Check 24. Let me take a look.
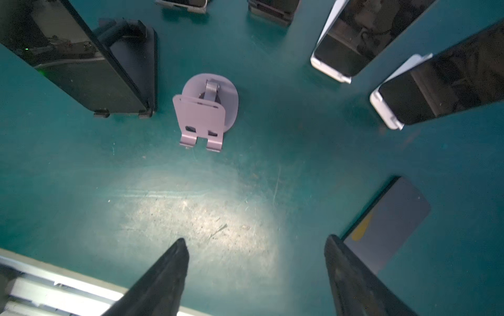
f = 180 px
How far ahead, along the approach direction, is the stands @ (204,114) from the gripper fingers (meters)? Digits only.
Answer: 0.146
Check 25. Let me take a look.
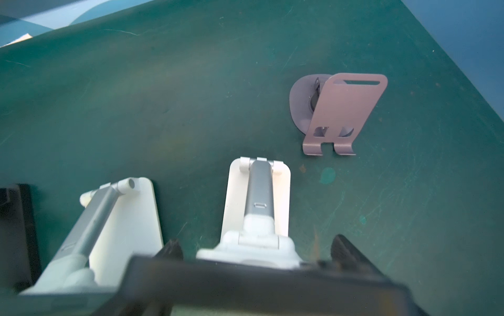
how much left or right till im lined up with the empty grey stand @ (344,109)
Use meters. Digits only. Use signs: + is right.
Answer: 0.088
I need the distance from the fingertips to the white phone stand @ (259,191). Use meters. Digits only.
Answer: 0.050
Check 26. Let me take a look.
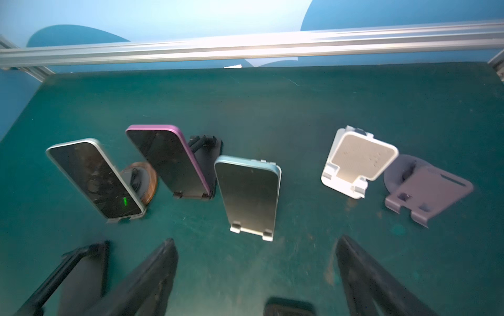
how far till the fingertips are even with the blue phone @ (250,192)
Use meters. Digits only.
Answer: 0.098
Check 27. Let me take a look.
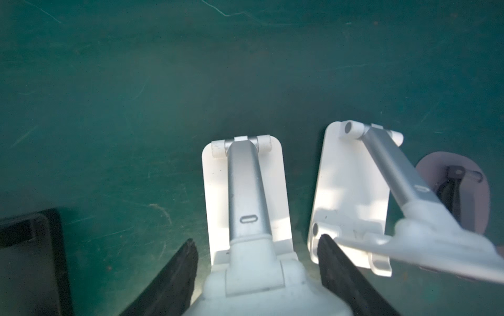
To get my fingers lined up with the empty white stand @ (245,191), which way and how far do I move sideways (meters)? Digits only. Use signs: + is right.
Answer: -0.004
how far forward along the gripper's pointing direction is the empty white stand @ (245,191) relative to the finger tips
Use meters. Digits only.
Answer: 0.011
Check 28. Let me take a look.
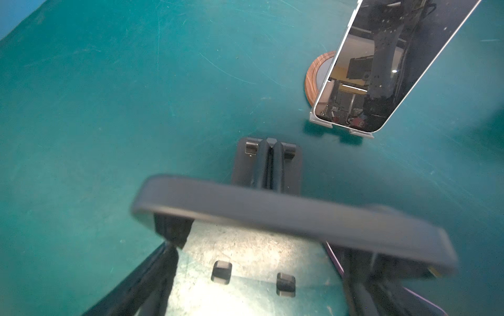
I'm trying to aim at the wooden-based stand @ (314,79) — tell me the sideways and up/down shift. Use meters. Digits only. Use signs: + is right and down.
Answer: (0.067, -0.068)
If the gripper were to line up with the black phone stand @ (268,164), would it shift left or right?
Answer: right
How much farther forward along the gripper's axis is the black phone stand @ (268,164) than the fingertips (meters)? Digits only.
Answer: 0.060
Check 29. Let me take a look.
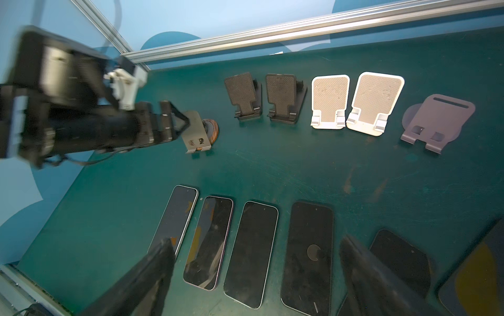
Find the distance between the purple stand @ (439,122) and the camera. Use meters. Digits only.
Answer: 0.292
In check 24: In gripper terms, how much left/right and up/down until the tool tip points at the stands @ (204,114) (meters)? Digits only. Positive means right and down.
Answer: (-0.059, -0.030)
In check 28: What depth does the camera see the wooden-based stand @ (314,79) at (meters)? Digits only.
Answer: 0.193
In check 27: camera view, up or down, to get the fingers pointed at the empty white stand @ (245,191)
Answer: up
